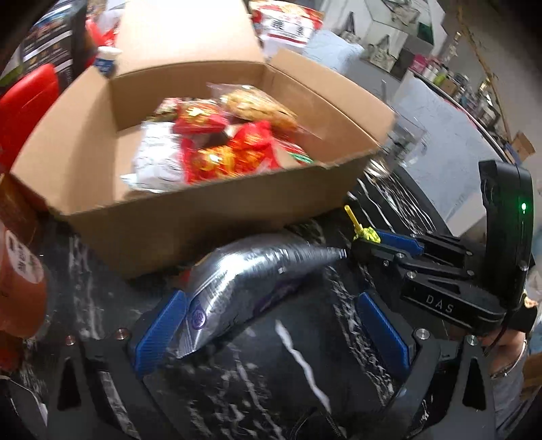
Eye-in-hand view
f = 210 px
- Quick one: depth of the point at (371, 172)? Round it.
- It's 29 cm away.
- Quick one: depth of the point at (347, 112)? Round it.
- It's 18 cm away.
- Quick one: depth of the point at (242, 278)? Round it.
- It's 11 cm away.
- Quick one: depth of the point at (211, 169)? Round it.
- It's 16 cm away.
